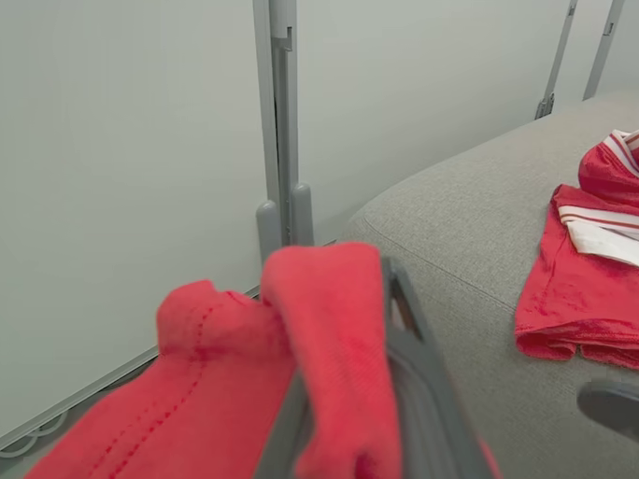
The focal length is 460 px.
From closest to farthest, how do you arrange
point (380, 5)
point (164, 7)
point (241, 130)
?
point (164, 7), point (241, 130), point (380, 5)

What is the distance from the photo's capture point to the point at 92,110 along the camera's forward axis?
0.53 meters

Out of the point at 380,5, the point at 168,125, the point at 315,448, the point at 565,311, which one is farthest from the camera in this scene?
the point at 380,5

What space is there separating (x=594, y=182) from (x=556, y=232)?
0.208ft

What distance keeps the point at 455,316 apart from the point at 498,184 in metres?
0.21

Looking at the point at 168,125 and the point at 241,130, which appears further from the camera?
the point at 241,130

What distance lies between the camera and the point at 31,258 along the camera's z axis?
55.1cm

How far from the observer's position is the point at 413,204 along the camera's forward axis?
54.6 centimetres

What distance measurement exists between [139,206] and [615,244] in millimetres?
556

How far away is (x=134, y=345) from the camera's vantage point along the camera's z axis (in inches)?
27.61

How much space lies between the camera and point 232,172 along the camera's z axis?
699mm

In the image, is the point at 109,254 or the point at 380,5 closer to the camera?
the point at 109,254

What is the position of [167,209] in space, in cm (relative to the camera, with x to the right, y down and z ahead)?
(-20.3, -4.1, 64.8)

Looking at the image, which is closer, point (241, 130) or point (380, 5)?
point (241, 130)

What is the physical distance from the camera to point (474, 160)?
63.9cm

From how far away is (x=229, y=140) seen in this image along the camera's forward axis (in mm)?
672

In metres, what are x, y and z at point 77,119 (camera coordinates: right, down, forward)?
(-0.260, -0.131, 0.525)

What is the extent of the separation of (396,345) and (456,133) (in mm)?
1135

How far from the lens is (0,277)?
1.761 ft

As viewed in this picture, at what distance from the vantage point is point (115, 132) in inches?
22.03

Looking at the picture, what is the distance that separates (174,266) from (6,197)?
0.770 feet

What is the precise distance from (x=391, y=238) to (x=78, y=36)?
1.270 feet

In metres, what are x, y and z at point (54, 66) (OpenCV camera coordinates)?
(-0.266, -0.175, 0.490)
